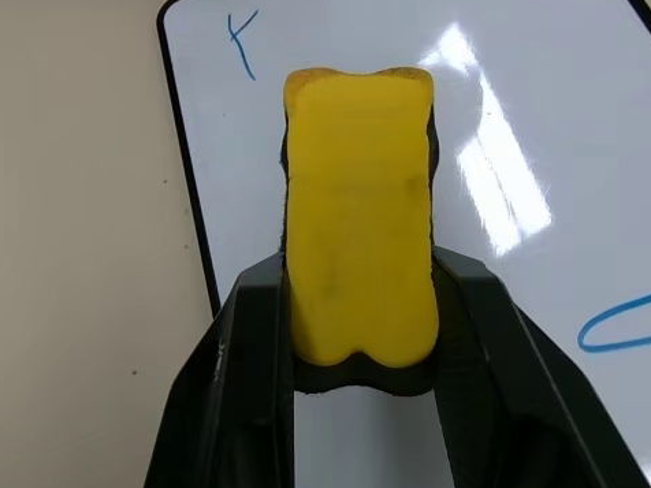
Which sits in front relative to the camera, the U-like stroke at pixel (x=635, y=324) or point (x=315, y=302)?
point (x=315, y=302)
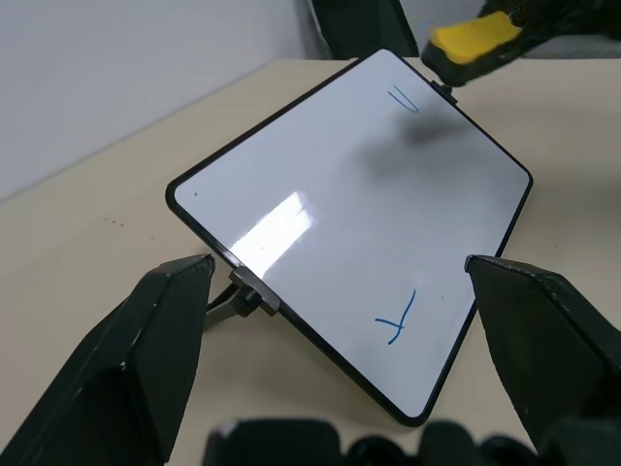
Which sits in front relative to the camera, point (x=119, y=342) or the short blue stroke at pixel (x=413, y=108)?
point (x=119, y=342)
